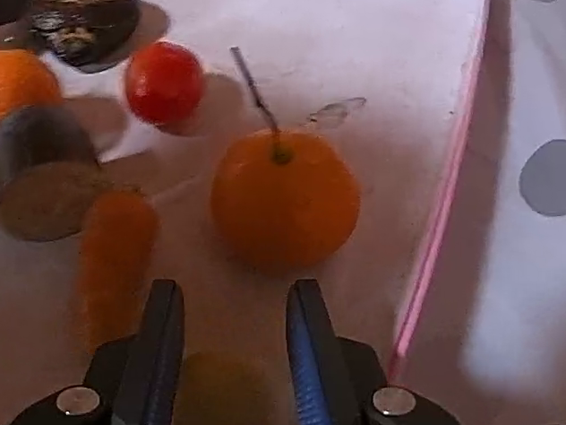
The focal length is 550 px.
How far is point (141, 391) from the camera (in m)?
0.08
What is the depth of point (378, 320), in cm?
14.4
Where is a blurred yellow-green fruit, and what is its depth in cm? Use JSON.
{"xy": [224, 406], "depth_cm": 11.4}
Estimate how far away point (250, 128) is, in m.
0.19
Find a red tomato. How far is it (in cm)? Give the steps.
Pixel: (163, 83)
Endpoints: (152, 127), (175, 43)
Span in pixels = sqrt((175 - 152)^2 + (127 - 43)^2) = 87 px
Physical span ≈ 3.0 cm
Distance = focal length * physical span / span in pixels = 550 * 3.0 / 87 = 19.0 cm
